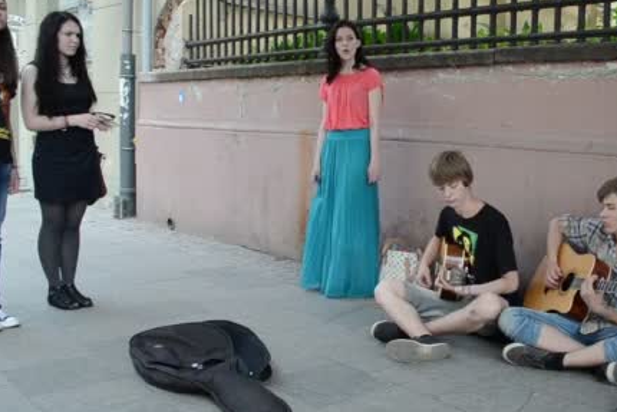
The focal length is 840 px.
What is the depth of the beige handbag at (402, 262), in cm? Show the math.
Edges: (399, 238), (399, 279)
Real size: about 24.9 cm
Apparent size = 279 - 238 = 41 px
Distance from the camera = focal length * real size / apparent size = 840 * 24.9 / 41 = 510.1 cm
